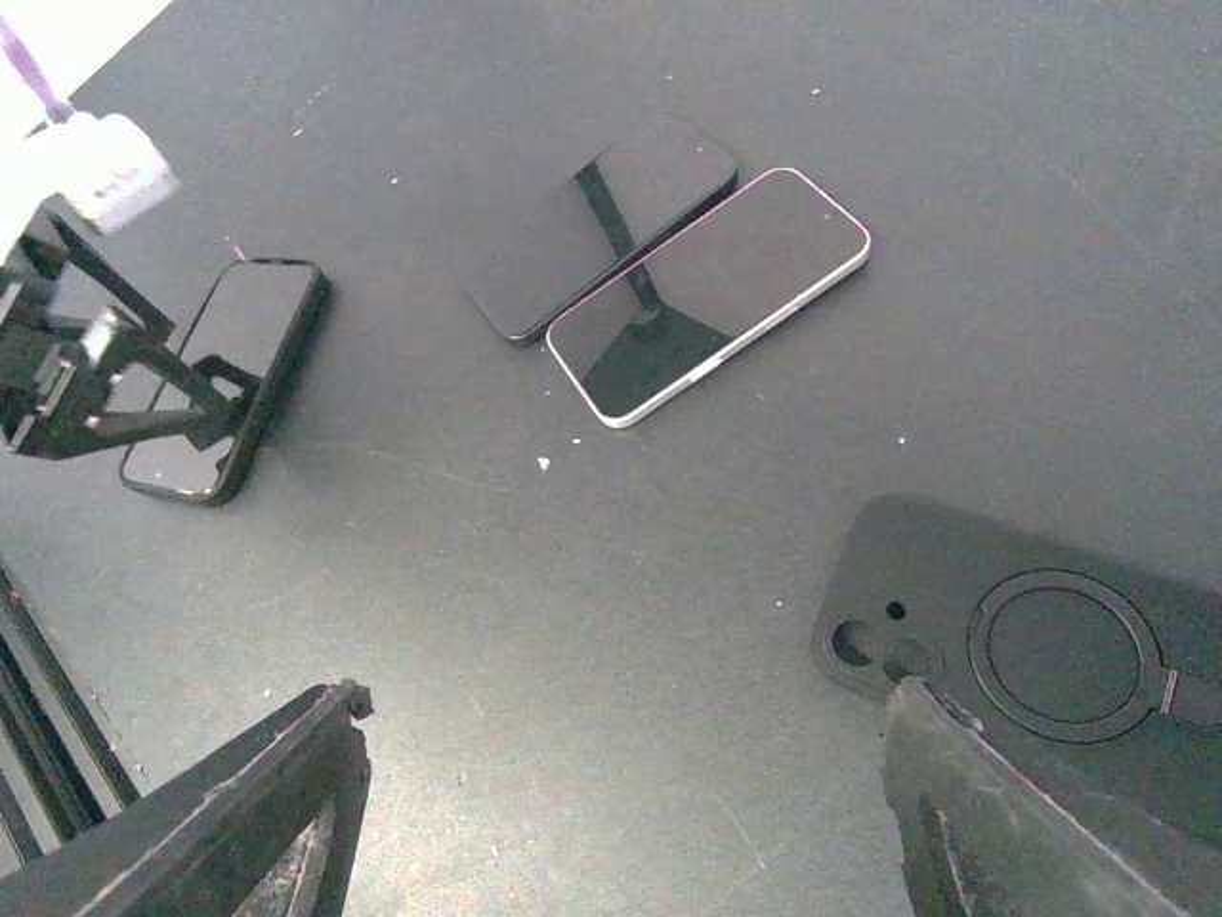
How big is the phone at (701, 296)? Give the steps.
Real size ≈ 14.7 cm
Edges: (577, 384), (836, 203)
Size in pixels = √((836 - 577)² + (384 - 203)²) = 316 px
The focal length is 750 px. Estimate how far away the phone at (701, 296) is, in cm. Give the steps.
Depth = focal length · real size / size in pixels = 750 · 14.7 / 316 = 34.9 cm
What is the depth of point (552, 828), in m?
0.277
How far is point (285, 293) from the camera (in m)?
0.438
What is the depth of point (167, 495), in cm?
40.0
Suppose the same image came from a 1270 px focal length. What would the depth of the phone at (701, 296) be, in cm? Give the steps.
Depth = focal length · real size / size in pixels = 1270 · 14.7 / 316 = 59.1 cm
